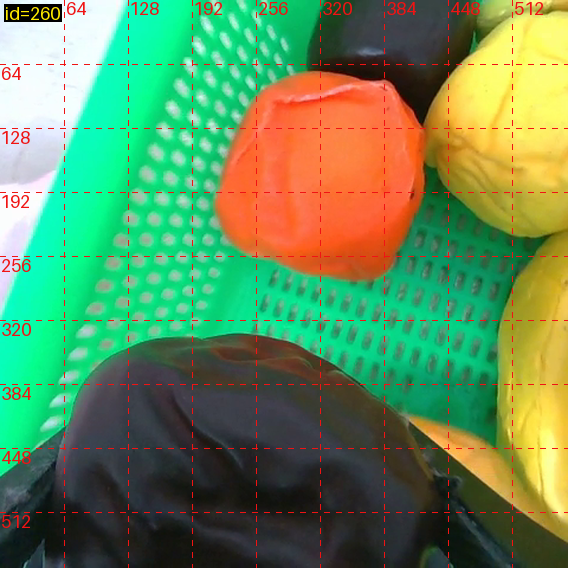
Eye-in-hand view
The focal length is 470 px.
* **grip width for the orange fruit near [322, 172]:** 63 millimeters.
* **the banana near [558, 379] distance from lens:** 146 millimeters.
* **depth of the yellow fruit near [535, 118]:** 135 millimeters.
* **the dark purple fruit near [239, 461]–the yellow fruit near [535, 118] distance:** 134 millimeters.
